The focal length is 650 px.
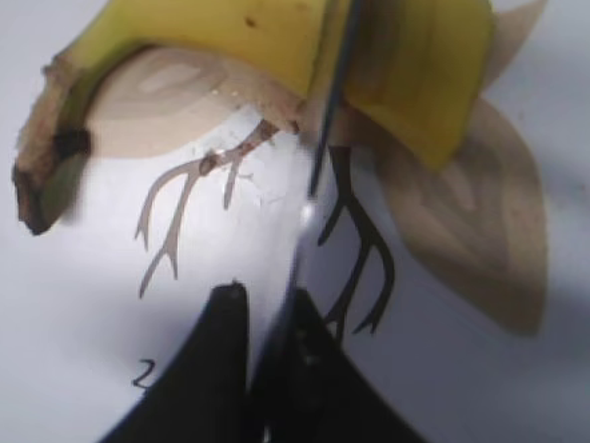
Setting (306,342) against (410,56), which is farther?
(410,56)

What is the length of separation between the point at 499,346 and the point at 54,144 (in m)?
0.124

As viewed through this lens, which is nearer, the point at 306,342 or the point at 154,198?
the point at 306,342

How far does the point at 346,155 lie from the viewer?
0.562 ft

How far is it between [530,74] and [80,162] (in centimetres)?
12.0

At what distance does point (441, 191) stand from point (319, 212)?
3.1 centimetres

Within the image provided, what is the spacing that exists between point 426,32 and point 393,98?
0.015 meters

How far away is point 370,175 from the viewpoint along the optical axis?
0.563 feet

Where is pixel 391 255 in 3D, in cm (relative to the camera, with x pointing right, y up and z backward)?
(2.5, -0.9, -17.3)

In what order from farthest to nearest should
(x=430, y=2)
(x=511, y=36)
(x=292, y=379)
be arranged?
(x=511, y=36), (x=430, y=2), (x=292, y=379)

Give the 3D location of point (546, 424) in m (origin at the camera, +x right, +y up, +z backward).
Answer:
(0.062, -0.050, -0.175)

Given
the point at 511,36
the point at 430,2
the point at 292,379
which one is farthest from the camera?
the point at 511,36

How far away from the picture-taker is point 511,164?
170 mm

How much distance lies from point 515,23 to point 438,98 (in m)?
0.045

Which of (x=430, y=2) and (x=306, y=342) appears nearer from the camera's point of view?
(x=306, y=342)

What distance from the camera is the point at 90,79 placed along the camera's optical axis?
16.2 centimetres

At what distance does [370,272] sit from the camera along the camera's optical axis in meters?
0.174

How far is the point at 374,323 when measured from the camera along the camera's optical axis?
0.175m

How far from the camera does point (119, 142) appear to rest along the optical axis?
0.570 ft

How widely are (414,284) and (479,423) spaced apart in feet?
0.125

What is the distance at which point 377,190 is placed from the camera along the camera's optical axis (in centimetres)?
17.2

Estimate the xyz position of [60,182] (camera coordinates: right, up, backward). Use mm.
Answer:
(-63, 10, -172)

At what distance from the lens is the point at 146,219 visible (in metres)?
0.175
